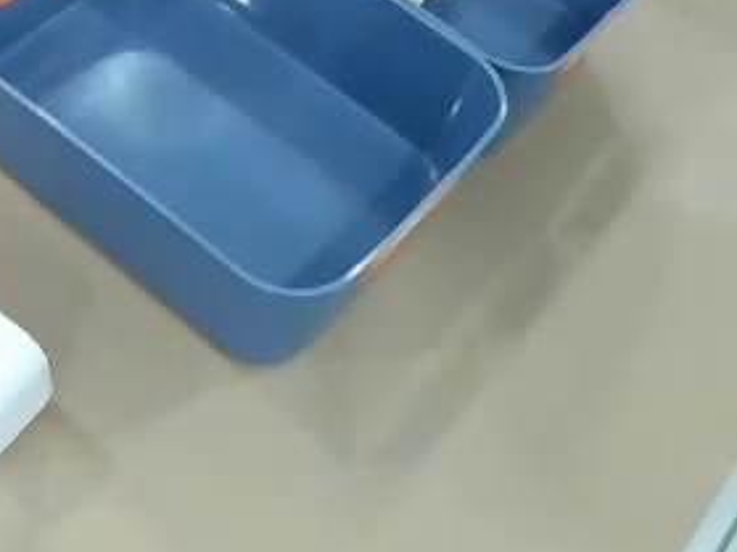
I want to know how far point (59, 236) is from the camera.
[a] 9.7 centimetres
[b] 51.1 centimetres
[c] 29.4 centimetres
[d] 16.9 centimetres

b

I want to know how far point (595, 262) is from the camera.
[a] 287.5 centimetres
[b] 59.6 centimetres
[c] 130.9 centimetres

b

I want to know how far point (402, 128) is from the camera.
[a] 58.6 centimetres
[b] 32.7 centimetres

a

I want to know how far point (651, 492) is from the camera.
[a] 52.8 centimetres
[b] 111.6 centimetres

a

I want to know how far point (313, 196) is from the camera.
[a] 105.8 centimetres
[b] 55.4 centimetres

b

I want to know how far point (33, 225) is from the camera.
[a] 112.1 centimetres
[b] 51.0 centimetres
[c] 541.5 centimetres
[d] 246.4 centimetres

b

